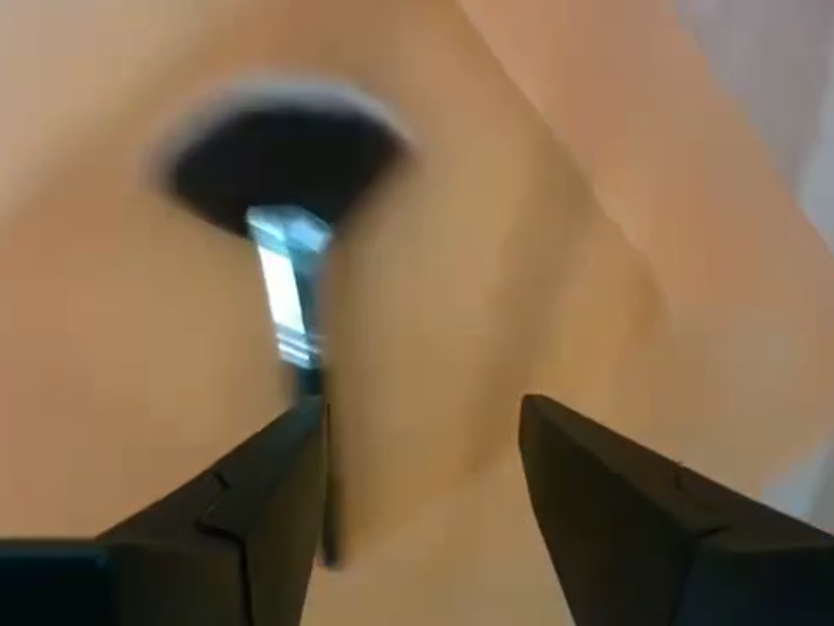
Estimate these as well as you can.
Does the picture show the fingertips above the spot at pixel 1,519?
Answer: yes
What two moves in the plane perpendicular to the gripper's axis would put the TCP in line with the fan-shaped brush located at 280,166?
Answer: left 1.5 inches, up 1.6 inches
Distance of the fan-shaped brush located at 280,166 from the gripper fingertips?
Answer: 3.8 inches
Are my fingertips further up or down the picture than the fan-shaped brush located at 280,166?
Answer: down
